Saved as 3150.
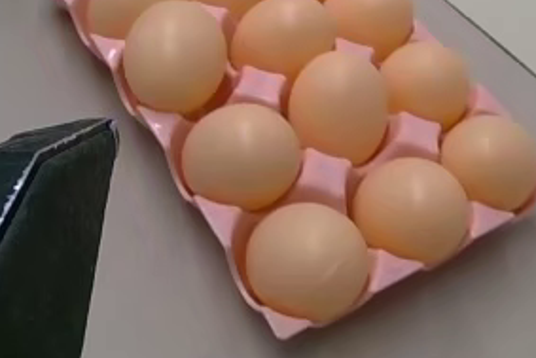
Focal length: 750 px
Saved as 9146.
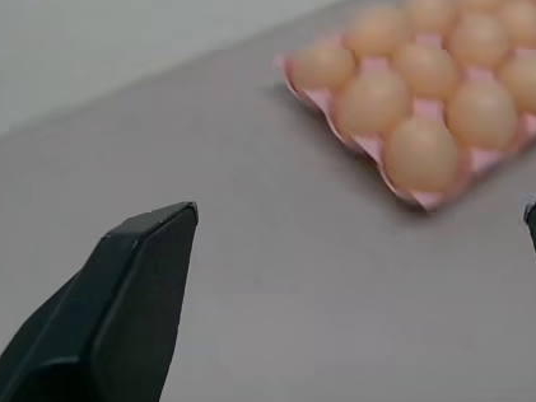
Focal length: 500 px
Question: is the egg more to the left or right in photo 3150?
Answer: Right

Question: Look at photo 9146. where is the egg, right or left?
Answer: Right

